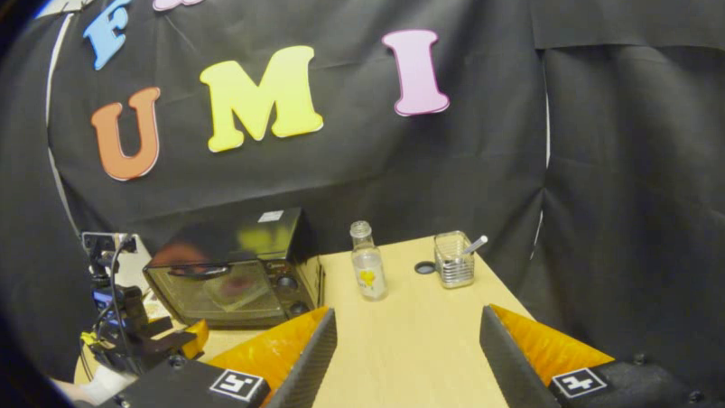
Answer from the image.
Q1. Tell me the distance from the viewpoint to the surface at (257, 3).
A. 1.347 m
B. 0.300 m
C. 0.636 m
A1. C.

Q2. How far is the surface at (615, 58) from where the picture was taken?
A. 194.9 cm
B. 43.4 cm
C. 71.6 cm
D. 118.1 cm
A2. B.

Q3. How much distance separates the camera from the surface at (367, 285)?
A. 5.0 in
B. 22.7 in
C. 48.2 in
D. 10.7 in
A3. B.

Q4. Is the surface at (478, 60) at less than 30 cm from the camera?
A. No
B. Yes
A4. A.

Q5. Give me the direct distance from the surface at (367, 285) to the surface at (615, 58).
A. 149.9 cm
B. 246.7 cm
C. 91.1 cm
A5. C.

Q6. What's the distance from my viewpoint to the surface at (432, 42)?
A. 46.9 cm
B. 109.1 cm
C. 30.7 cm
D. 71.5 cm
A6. D.

